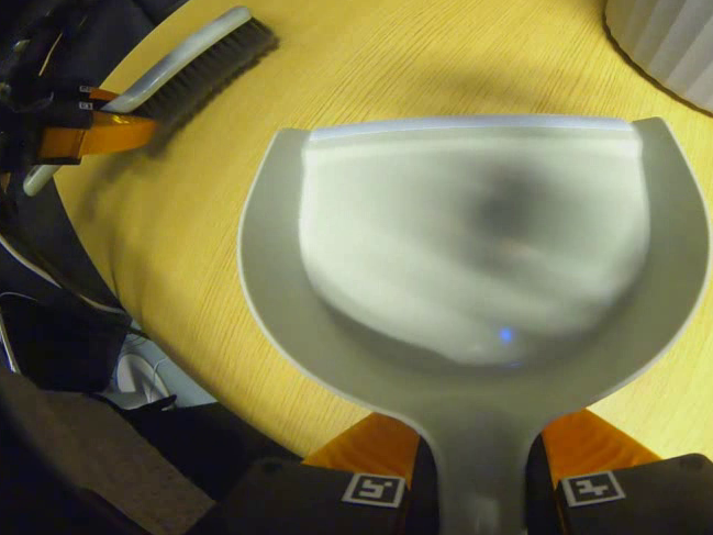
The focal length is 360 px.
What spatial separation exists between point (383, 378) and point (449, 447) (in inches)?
1.94

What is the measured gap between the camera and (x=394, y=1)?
0.242m

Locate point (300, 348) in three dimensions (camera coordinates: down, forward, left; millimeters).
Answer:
(38, 142, 25)

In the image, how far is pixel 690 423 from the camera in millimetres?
118

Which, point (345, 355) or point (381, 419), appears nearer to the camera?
point (381, 419)

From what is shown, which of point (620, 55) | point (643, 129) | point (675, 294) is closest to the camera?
point (675, 294)

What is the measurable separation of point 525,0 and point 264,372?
1.281ft

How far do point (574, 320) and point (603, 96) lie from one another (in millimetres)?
176

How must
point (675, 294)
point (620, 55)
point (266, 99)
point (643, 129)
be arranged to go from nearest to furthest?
point (675, 294) < point (643, 129) < point (620, 55) < point (266, 99)

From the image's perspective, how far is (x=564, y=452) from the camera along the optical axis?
8.0cm

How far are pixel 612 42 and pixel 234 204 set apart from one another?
12.74 inches

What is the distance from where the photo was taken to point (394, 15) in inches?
9.29

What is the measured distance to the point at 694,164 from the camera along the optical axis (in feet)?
0.446

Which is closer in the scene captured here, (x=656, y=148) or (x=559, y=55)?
(x=656, y=148)

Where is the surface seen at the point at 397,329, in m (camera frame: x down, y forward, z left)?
(0.033, 0.164, -0.018)

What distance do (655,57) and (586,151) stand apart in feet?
0.395

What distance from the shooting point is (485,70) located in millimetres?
197

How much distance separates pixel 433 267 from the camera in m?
0.163

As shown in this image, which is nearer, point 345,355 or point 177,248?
point 345,355

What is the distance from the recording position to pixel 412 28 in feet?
0.741

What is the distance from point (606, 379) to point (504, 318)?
5.8 centimetres

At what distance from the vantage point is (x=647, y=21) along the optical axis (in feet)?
0.357

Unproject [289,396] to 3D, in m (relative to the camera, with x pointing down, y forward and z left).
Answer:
(0.088, 0.203, 0.047)
